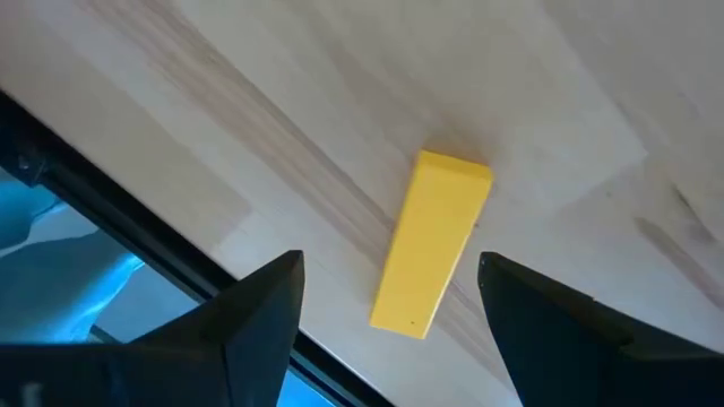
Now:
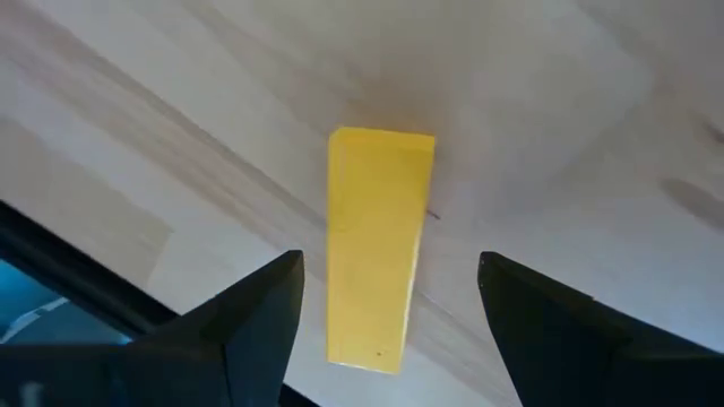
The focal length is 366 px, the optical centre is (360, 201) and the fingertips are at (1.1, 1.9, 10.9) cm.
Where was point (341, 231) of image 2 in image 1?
[406, 231]
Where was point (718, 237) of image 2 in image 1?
[666, 262]
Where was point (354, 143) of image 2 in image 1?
[432, 164]
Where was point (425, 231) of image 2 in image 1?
[470, 238]
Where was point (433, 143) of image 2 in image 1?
[492, 174]
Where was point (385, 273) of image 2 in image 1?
[430, 266]
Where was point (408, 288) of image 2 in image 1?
[447, 279]
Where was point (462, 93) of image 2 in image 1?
[516, 141]
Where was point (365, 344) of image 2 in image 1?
[402, 315]
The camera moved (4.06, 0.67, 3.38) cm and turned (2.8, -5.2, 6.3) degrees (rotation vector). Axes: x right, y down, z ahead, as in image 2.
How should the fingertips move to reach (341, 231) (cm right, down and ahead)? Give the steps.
Match in image 1: (406, 231)
Lens distortion: small
With the camera's turn undone = (406, 231) rotated by (-2.8, 5.2, -6.3) degrees = (445, 242)
Shift in x = 445 - 341 = 104 px
Pixels from centre = 445 - 360 = 85 px
Depth = (focal length * move right - pixels from centre * move ahead) / shift = (366 * 4.06 - 85 * 3.38) / 104 = (1485.96 - 287.3) / 104 = 1198.66 / 104 = 11.5 cm
Right of the camera = (x - centre x) * depth / focal length = (341 - 360) * 11.5 / 366 = -0.6 cm
Down from the camera = (y - centre y) * depth / focal length = (231 - 201) * 11.5 / 366 = 0.9 cm
Offset = (right, down, depth) - fingertips = (-0.6, 0.9, 11.5) - (1.1, 1.9, 10.9) = (-1.7, -1.0, 0.6) cm
Would the fingertips close on that exact spot? maybe
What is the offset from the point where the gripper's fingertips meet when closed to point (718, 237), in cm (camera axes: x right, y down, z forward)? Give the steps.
Match in image 1: (666, 262)
Lens distortion: small, but the parallax is too slight for a reliable depth
Depth ≈ 9.3 cm
Right of the camera ≈ 9.3 cm
Down from the camera ≈ 1.0 cm
Offset = (right, down, depth) - fingertips = (9.3, 1.0, 9.3) - (1.1, 1.9, 10.9) = (8.2, -0.9, -1.6) cm
Would the fingertips close on that exact spot? no
